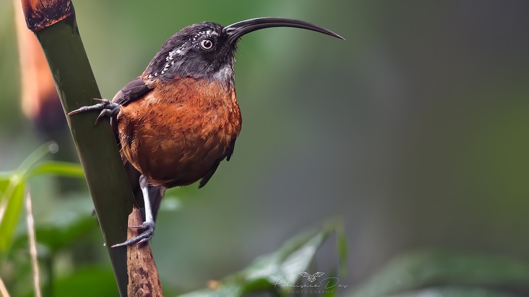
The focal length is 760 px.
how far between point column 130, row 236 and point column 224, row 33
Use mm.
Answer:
100 mm
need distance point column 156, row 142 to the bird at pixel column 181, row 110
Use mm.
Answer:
18 mm
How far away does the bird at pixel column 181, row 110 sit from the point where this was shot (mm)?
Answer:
334 mm
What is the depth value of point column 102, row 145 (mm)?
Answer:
306 mm
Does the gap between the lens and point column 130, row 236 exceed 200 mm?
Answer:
Yes
